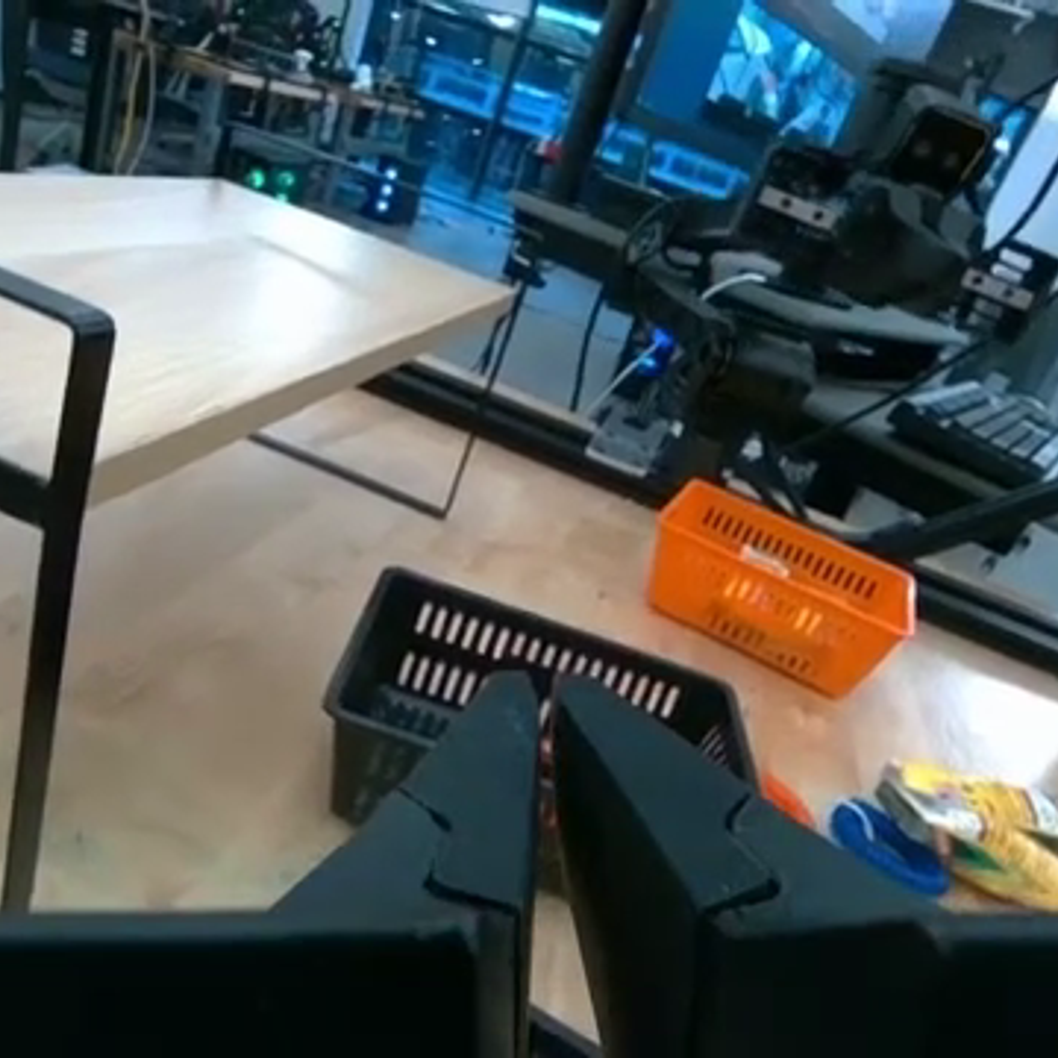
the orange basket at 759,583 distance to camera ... 54.4 centimeters
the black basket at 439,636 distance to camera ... 40.4 centimeters
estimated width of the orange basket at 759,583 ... 14.3 centimeters
